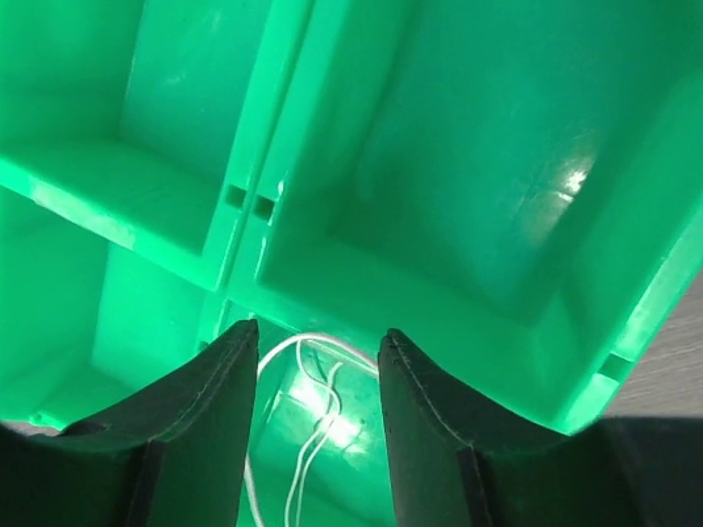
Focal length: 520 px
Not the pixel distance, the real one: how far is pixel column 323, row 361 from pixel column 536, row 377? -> The 3D distance between pixel column 323, row 361 and pixel column 536, row 377 comes to 11.5 centimetres.
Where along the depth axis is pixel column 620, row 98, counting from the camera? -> Along the camera's viewing axis, pixel column 620, row 98 is 19.8 centimetres out.
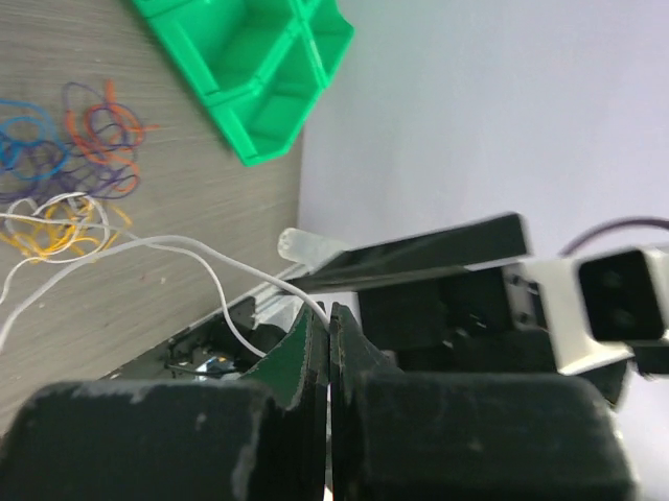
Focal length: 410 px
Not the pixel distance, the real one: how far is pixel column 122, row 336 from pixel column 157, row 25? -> The 3D distance between pixel column 122, row 336 and pixel column 157, row 25 comes to 37.3 centimetres.
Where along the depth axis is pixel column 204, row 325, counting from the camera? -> Along the camera's viewing axis, pixel column 204, row 325 is 66.2 centimetres out.
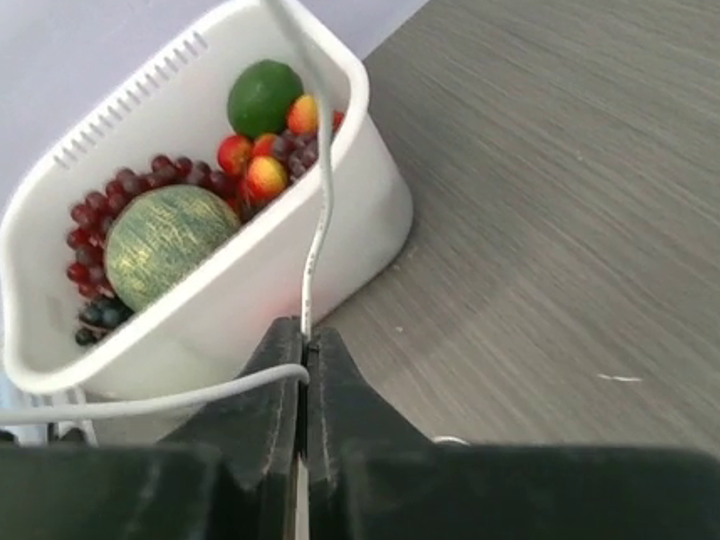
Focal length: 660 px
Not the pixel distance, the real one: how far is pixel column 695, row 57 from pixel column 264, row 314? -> The 3D distance between pixel column 695, row 57 and pixel column 264, row 314 comes to 37.3 centimetres.
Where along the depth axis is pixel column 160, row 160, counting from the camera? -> Along the camera's viewing axis, pixel column 160, row 160 is 62.6 centimetres out.
